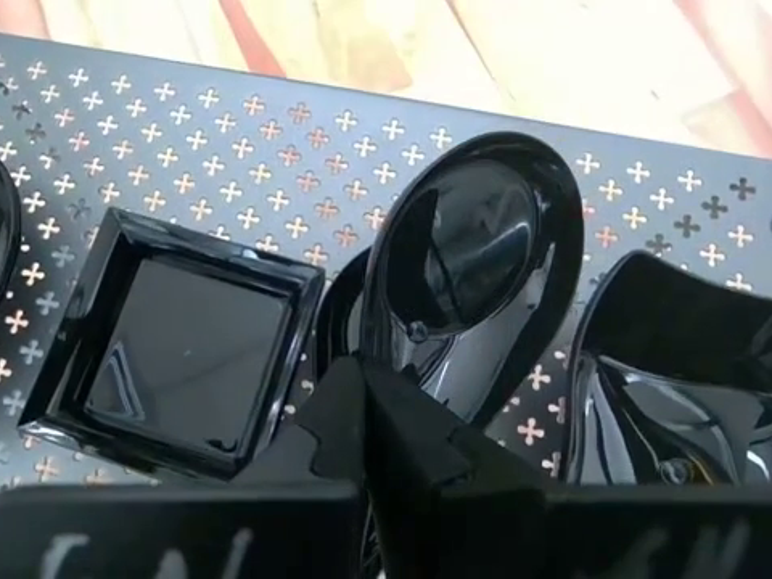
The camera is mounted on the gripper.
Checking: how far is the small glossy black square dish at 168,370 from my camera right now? 5.5 in
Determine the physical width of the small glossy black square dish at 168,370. 2.5 in
